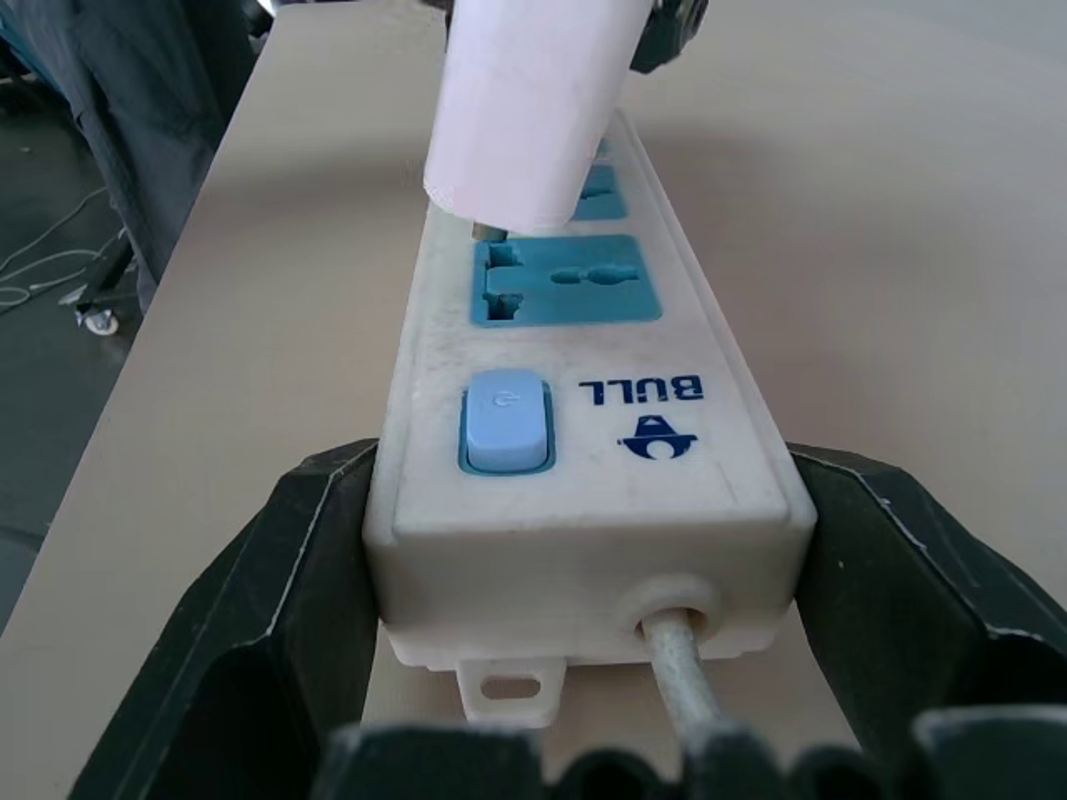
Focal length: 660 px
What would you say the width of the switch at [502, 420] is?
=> 1.1 cm
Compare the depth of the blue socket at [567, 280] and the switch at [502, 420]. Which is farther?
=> The blue socket
